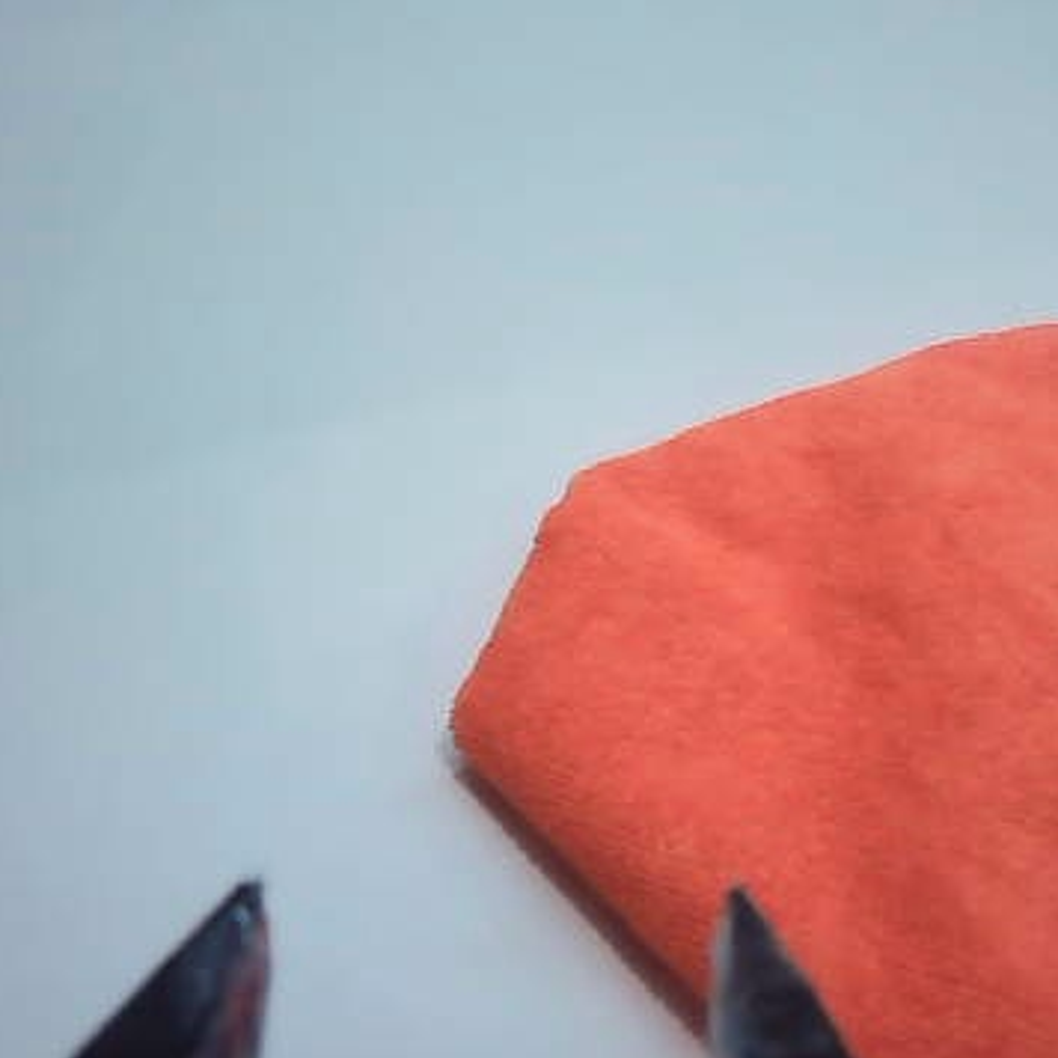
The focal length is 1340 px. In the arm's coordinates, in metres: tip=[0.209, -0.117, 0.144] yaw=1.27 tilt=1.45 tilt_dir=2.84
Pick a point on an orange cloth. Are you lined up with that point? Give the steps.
Orange cloth: pixel (884, 652)
Spot straight below the gripper: below the picture
Gap right in the picture ≈ 0.058 m
Gap up in the picture ≈ 0.127 m
Picture right, in the arm's axes = (cos(yaw), sin(yaw)) = (cos(1.27), sin(1.27)) = (0.296, 0.955)
Picture up, in the arm's axes = (-sin(yaw), cos(yaw)) = (-0.955, 0.296)
Move = gap right * picture right + gap up * picture up = 0.058 * (0.296, 0.955) + 0.127 * (-0.955, 0.296) = (-0.104, 0.093) m
Target = tip + move = (0.209, -0.117) + (-0.104, 0.093) = (0.105, -0.024) m
Length of the move = sqrt((-0.104)^2 + 0.093^2) = 0.140 m
Lined up (within 0.02 m)? 0.140 >= 0.02, so no
